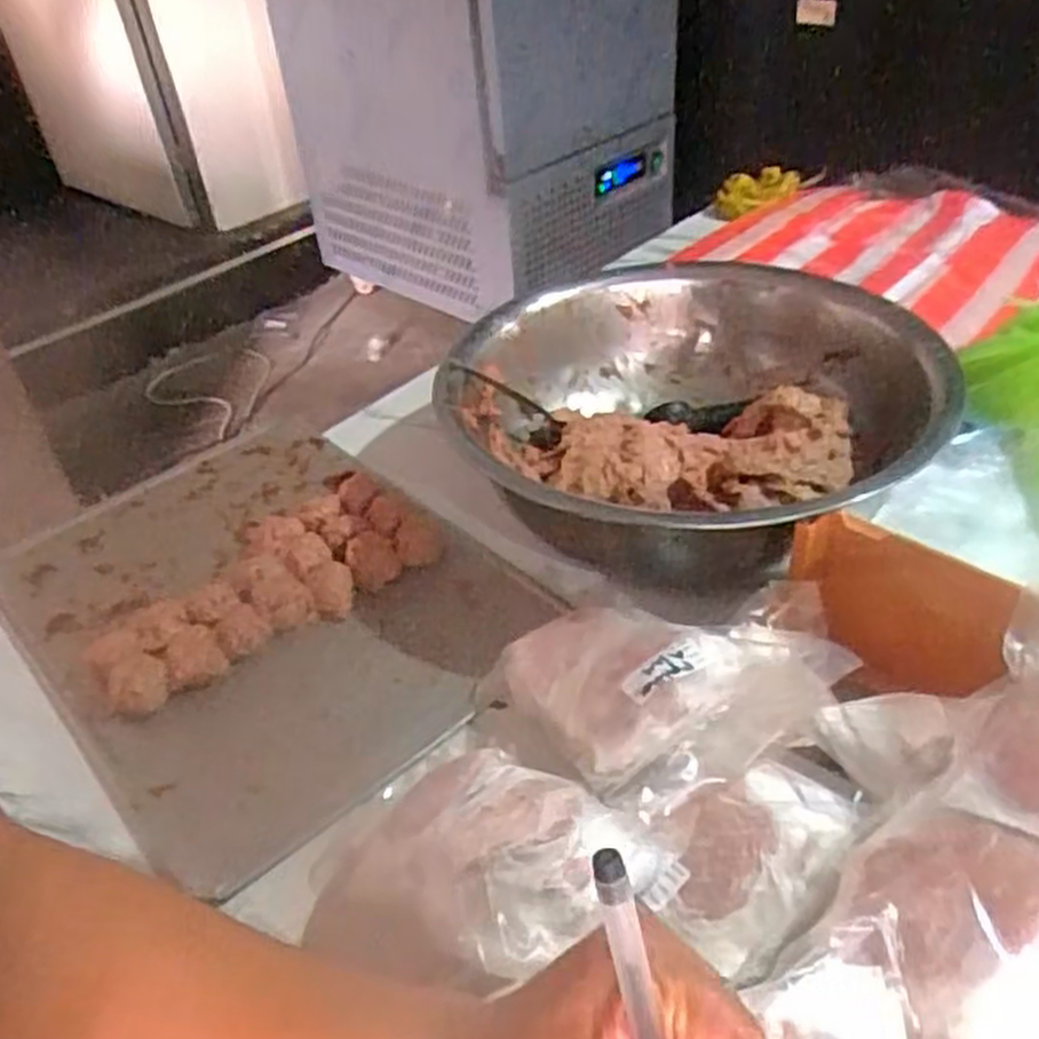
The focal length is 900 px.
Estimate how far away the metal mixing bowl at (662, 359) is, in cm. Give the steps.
Edge pixels: (447, 419), (961, 419)
Actual size ~ 44.1 cm
Size in pixels = 961 - 447 = 514 px
Distance from the camera = focal length * actual size / size in pixels = 900 * 44.1 / 514 = 77.2 cm
